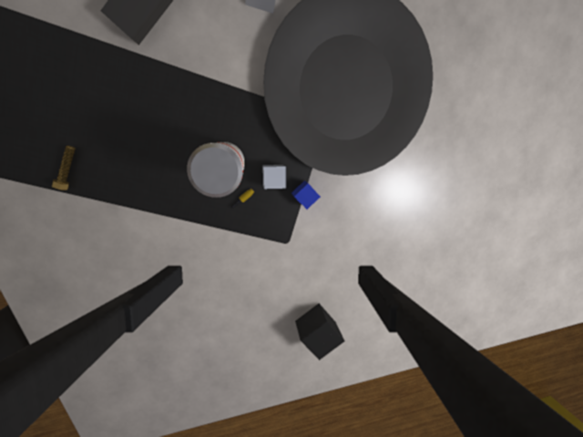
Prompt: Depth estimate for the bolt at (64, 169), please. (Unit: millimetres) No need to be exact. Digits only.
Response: 361

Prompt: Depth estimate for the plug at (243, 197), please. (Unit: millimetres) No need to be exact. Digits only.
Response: 406

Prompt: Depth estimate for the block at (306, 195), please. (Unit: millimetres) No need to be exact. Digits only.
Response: 400

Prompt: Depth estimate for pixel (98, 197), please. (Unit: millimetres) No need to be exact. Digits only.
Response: 386

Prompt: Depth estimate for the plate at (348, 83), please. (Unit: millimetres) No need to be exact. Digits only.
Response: 390

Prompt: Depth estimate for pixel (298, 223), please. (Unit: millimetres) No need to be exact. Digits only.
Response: 439

